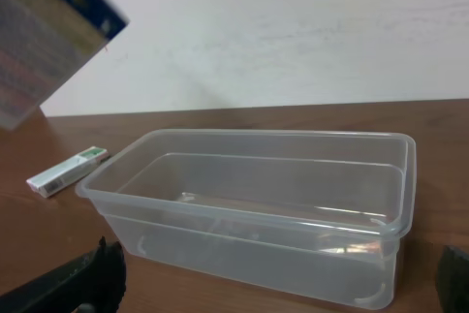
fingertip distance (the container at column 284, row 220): 0.12 m
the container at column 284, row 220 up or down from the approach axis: down
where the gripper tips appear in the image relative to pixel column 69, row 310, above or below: above
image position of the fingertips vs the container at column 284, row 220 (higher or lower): lower
